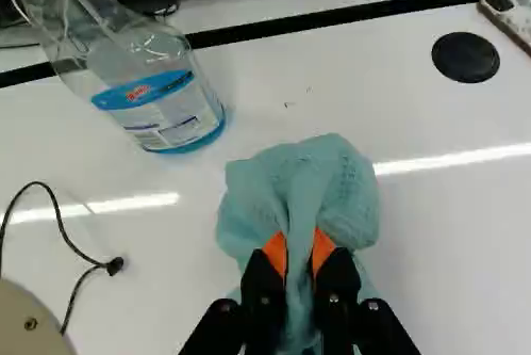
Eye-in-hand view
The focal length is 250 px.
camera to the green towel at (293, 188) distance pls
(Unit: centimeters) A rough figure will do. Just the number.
15
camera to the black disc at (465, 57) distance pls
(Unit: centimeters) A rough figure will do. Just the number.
35
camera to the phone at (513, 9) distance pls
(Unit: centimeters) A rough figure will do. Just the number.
36
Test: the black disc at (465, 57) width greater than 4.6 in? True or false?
False.
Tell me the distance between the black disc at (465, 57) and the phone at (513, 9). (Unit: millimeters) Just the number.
115
